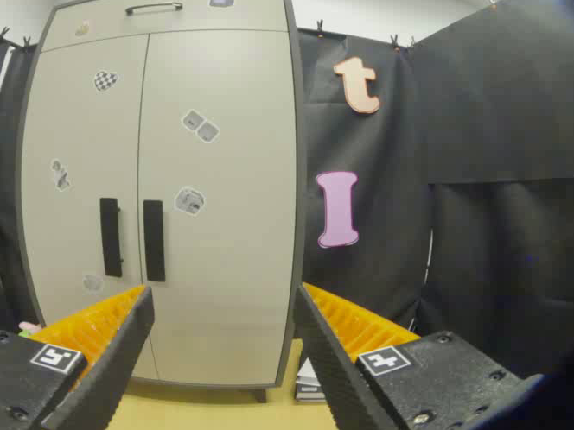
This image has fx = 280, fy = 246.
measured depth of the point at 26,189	33 cm
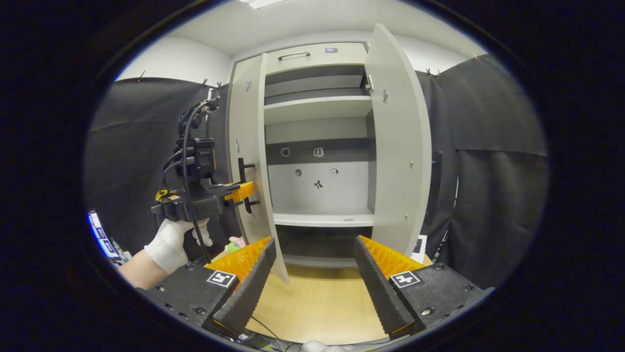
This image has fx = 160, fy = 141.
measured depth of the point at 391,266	9 cm
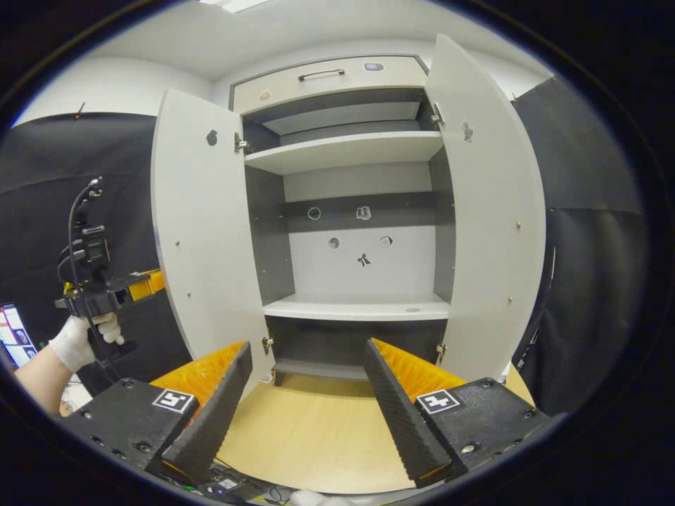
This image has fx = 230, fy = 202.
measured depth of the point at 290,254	81 cm
